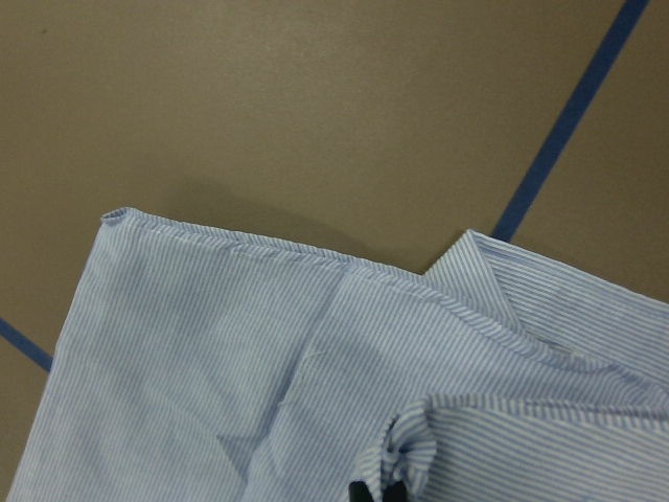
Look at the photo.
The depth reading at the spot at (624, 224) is 23.2 cm.
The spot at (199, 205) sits 28.8 cm from the camera.
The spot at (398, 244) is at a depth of 25.9 cm.
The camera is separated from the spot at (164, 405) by 28.6 cm.
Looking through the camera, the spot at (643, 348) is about 21.8 cm away.
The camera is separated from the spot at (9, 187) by 32.8 cm.
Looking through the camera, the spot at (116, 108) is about 30.9 cm away.
